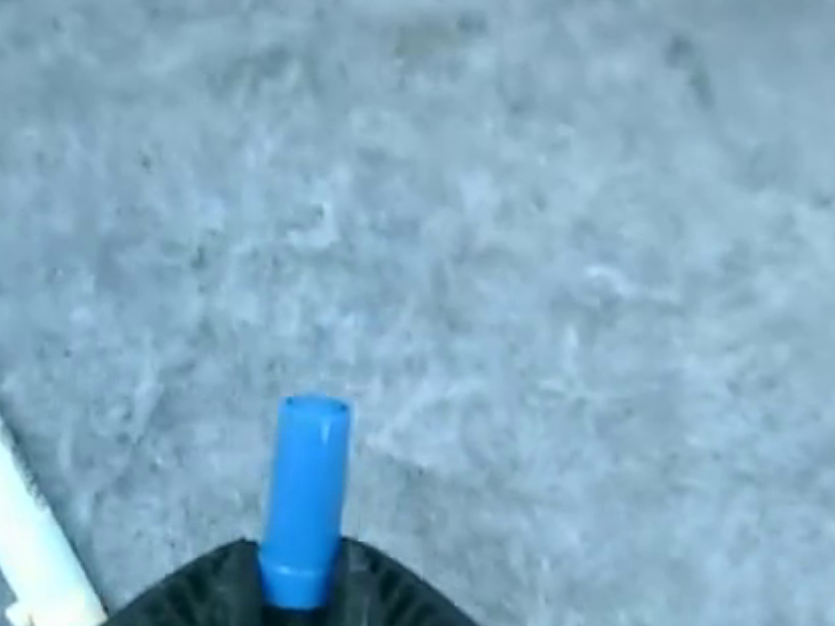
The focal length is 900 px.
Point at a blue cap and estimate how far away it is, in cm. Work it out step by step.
Pixel: (310, 461)
Endpoints: (291, 609), (320, 398)
Size in pixels = sqrt((320 - 291)^2 + (609 - 398)^2) = 213 px
Real size ≈ 2.9 cm
Distance = focal length * real size / size in pixels = 900 * 2.9 / 213 = 12.3 cm
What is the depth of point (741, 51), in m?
0.134
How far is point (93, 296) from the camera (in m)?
0.154
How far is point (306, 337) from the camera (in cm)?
15.3
